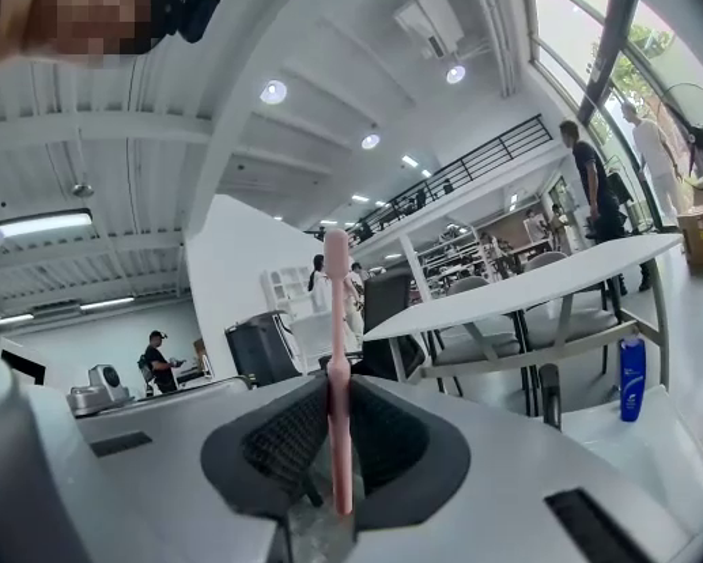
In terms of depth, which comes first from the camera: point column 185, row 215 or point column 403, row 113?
point column 185, row 215

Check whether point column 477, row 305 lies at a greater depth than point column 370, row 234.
nope

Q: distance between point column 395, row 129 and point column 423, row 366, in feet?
23.4 ft

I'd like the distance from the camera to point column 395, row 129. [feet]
18.5 ft

